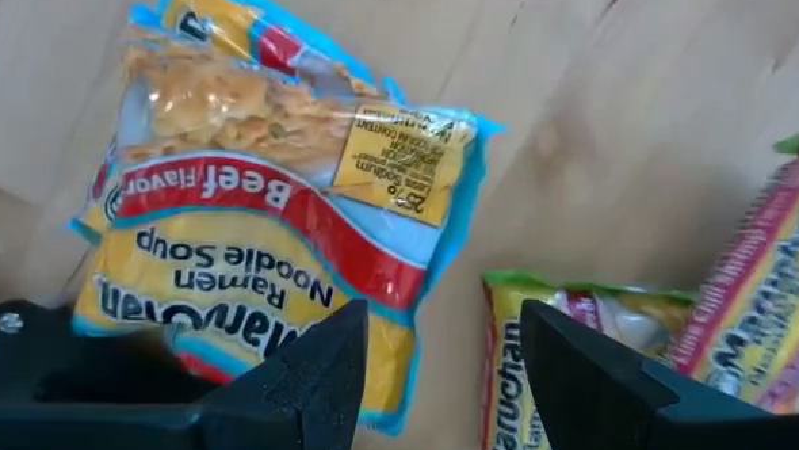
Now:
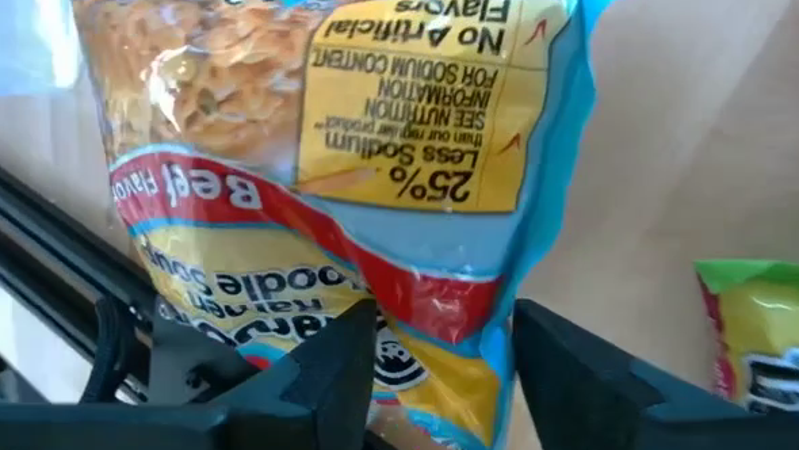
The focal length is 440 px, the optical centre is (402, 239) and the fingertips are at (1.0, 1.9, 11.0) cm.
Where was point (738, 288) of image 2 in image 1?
[501, 284]
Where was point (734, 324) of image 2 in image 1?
[498, 304]
